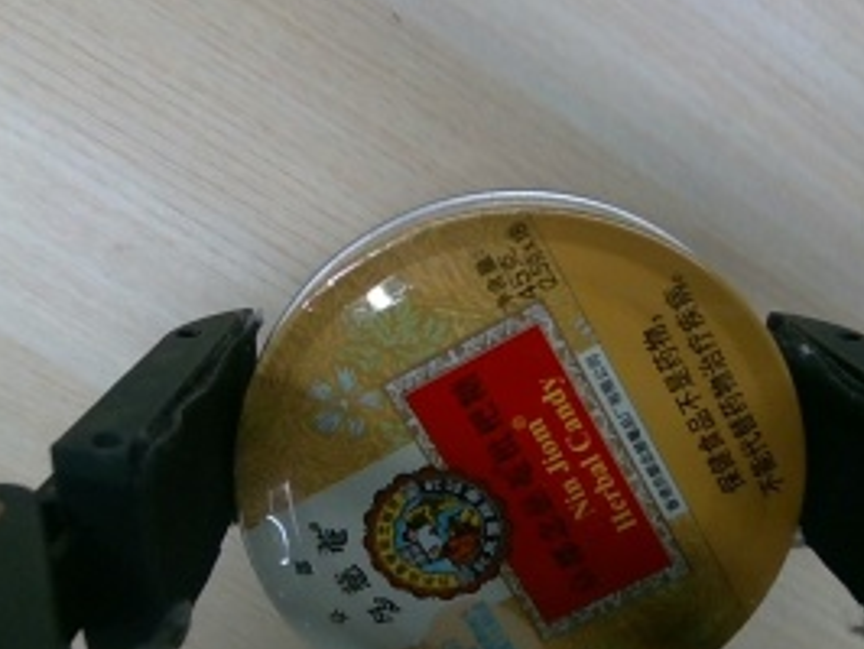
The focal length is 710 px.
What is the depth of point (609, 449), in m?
0.075
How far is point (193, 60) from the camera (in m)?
0.117
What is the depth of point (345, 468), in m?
0.075
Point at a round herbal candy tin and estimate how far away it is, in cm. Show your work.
Position in the image: (521, 433)
Edge pixels: (238, 444), (800, 444)
Span in the image = 800 - 238 = 562 px
True span ≈ 6.1 cm
Depth = focal length · true span / span in the image = 710 · 6.1 / 562 = 7.7 cm
